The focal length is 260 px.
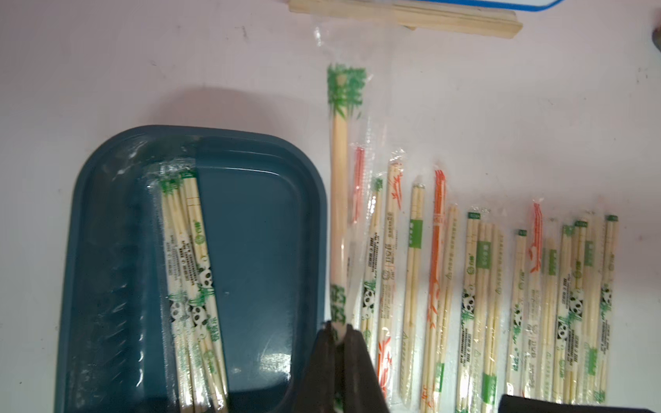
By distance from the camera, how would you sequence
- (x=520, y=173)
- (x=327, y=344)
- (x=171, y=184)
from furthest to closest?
(x=520, y=173) → (x=171, y=184) → (x=327, y=344)

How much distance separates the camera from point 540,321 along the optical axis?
28.4 cm

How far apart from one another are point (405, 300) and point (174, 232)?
0.222 meters

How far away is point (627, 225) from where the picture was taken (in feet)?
1.004

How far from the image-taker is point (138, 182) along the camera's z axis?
0.228 m

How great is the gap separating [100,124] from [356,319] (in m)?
0.281

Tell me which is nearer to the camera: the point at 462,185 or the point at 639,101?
the point at 462,185

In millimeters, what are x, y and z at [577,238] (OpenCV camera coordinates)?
(280, 34, 292)

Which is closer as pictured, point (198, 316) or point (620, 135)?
point (198, 316)

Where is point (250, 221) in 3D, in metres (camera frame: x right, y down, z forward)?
(-0.074, 0.012, 0.243)

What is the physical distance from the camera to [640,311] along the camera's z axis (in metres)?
0.307

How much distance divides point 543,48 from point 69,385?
511 mm

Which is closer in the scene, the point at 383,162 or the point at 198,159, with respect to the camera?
the point at 198,159

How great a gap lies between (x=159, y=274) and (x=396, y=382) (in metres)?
0.240

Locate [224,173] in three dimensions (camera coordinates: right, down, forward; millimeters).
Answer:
(-96, -28, 240)

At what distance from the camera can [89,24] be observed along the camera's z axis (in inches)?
8.90

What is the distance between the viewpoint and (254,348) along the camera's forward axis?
0.244 m

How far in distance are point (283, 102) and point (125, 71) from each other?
137 mm

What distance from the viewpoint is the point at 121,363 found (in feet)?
0.717

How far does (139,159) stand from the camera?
21.6cm

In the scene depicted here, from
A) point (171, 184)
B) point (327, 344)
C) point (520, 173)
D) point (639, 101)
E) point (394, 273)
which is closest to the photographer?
point (327, 344)

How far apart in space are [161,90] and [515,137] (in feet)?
1.185

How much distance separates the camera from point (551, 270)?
0.287 meters
